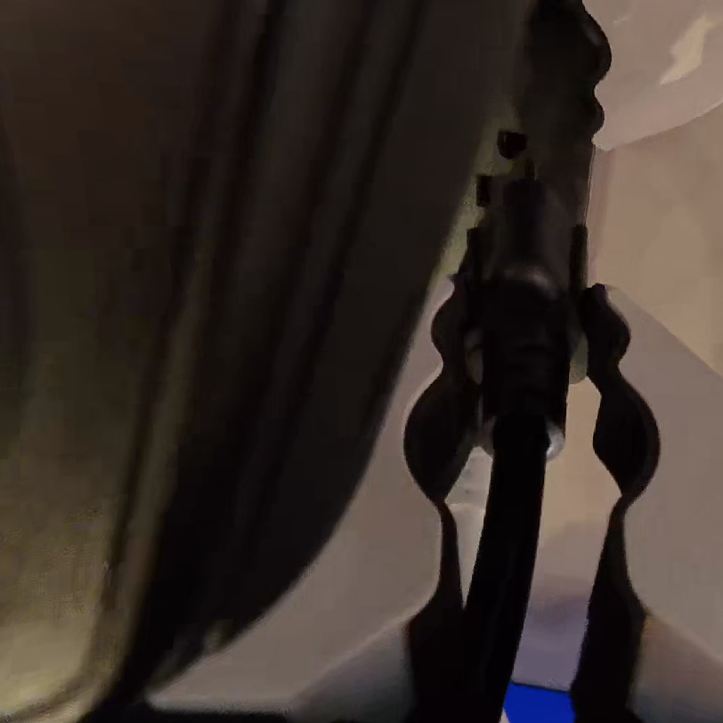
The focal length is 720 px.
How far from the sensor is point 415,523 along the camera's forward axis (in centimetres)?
8.1

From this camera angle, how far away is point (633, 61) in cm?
11.6

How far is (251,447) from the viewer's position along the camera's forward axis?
0.046 meters

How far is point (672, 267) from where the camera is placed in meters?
0.199

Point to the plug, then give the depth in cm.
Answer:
[531, 247], 12.5 cm

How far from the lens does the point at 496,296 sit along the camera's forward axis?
0.408 feet

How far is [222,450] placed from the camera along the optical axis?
4.6cm

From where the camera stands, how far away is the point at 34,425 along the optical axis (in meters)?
0.043

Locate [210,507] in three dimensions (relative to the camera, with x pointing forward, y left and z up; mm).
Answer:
(47, 8, -9)

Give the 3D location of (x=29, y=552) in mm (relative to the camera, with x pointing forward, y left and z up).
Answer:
(45, 17, -11)

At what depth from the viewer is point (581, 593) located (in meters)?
0.301
